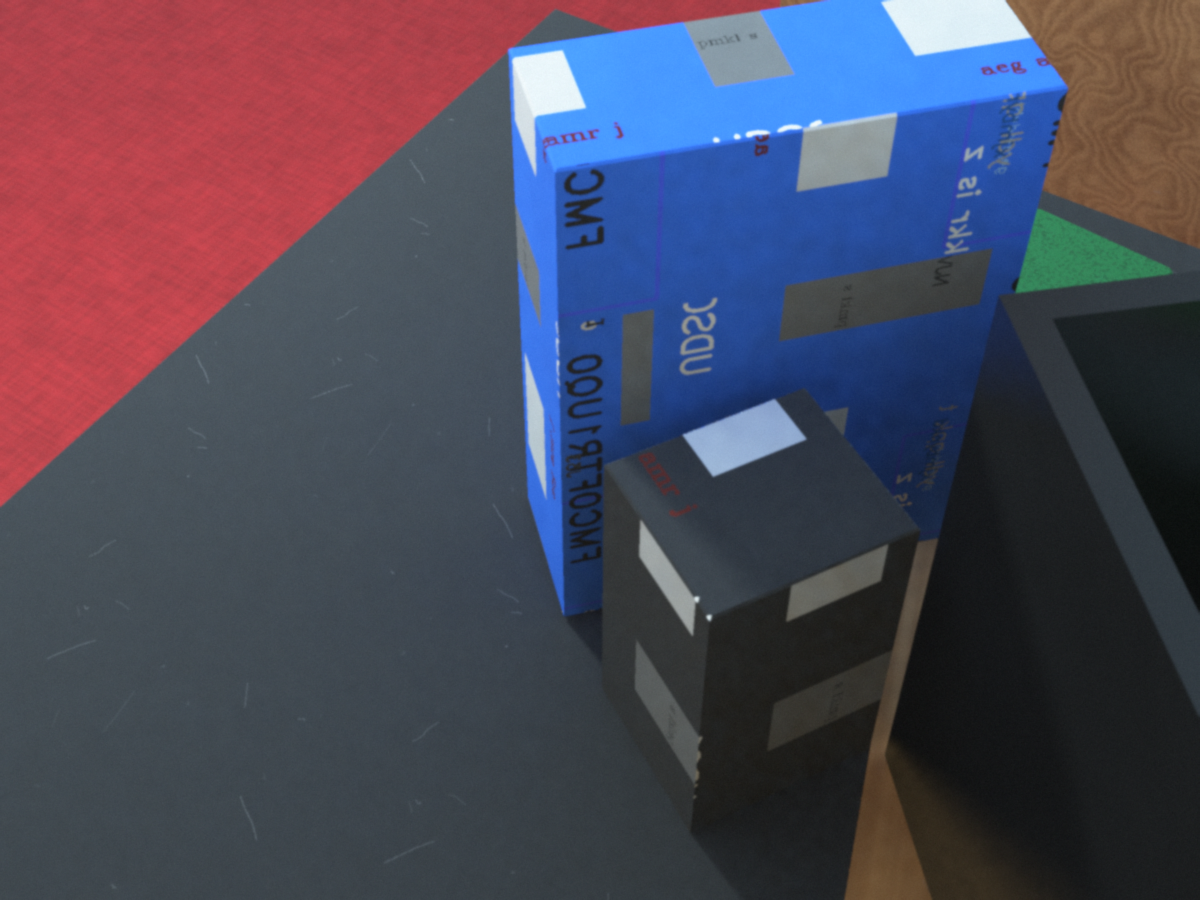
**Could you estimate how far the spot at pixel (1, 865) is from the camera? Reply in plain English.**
Relative to the camera, the spot at pixel (1, 865) sits at a depth of 563 millimetres.

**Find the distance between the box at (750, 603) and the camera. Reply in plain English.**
The range from the camera to the box at (750, 603) is 483 millimetres.

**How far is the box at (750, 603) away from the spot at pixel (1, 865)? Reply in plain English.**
A straight line from the box at (750, 603) to the spot at pixel (1, 865) would be 271 millimetres long.

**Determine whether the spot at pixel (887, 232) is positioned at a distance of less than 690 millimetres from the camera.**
Yes.

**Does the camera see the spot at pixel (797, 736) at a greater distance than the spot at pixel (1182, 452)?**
Yes.

